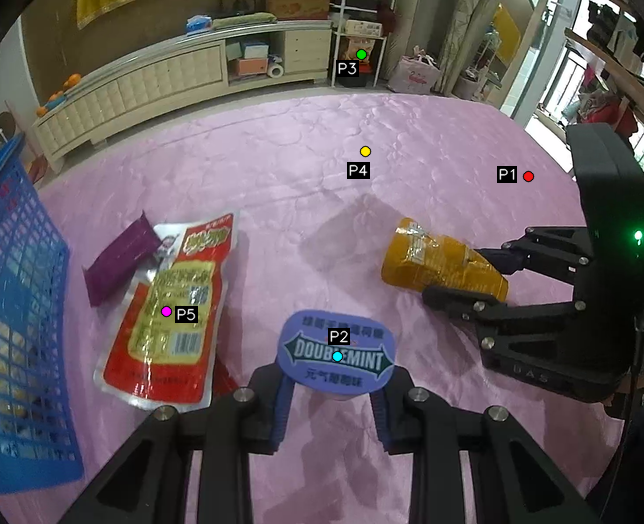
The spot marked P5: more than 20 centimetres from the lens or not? No.
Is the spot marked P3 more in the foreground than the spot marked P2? No.
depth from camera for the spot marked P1 29.3 centimetres.
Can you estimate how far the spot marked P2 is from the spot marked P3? 163.6 centimetres.
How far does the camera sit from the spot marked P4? 26.6 centimetres.
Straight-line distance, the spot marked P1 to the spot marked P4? 25.5 centimetres.
